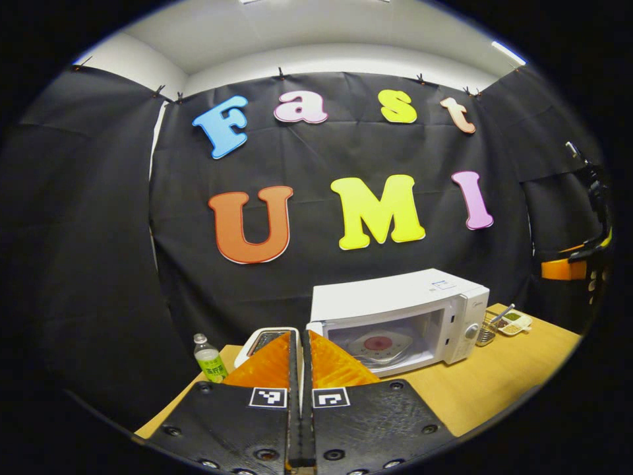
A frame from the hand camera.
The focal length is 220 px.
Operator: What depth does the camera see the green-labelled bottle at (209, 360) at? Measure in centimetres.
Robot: It's 33.4 centimetres away.
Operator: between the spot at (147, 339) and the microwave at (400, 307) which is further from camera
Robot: I'd go with the spot at (147, 339).
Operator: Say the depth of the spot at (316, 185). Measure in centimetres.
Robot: The spot at (316, 185) sits about 72.9 centimetres away.
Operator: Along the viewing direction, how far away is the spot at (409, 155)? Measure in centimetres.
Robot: Roughly 75.0 centimetres.
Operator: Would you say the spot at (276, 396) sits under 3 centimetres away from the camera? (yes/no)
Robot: No
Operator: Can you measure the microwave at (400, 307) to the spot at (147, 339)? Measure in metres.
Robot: I'd say 0.790 metres.
